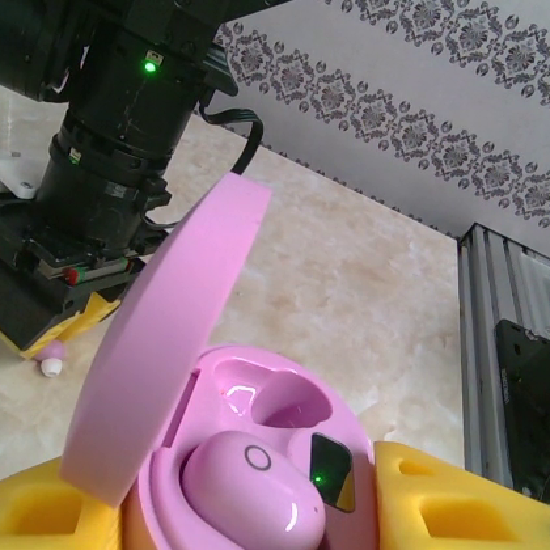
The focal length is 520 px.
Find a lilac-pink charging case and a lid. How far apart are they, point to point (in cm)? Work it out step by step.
Lilac-pink charging case: pixel (160, 392), depth ≈ 6.1 cm
Lid: pixel (151, 348), depth ≈ 6.1 cm
Difference in the image plane ≈ 0.5 cm
Depth difference = 6.1 - 6.1 = 0.0 cm
Straight-line distance = √(difference in the image plane² + depth difference²) = √(0.5² + 0.0²) = 0.5 cm
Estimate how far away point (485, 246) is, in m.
0.667
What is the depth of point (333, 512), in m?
0.074
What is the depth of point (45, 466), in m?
0.073
